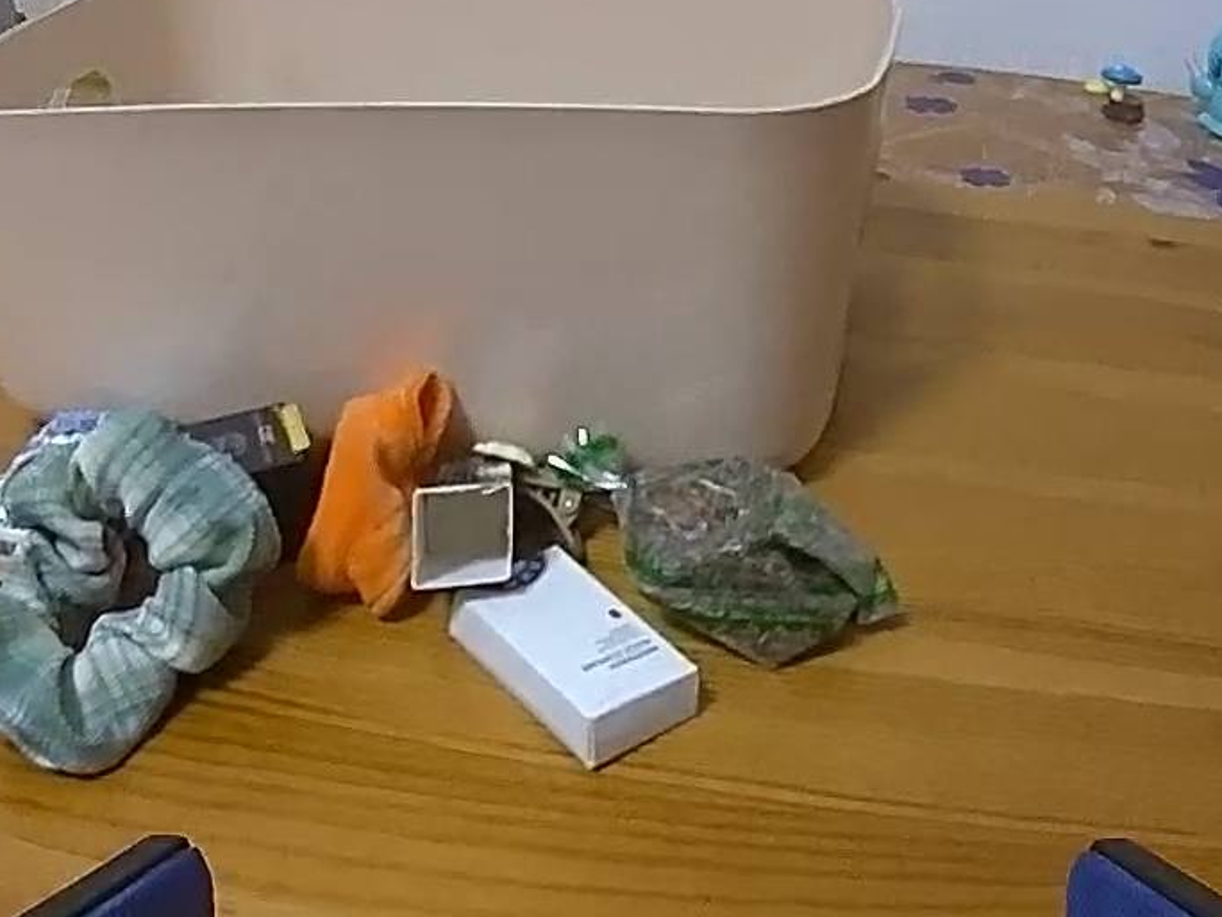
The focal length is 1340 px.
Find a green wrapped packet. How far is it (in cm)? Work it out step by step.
Pixel: (758, 549)
Edges: (647, 467), (834, 646)
Apparent size = sqrt((834 - 647)^2 + (646 - 467)^2) = 259 px
True size: about 6.8 cm
Depth = focal length * true size / apparent size = 1340 * 6.8 / 259 = 35.2 cm
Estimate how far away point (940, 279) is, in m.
0.51
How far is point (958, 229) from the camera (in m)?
0.55
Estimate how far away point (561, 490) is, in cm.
36.5
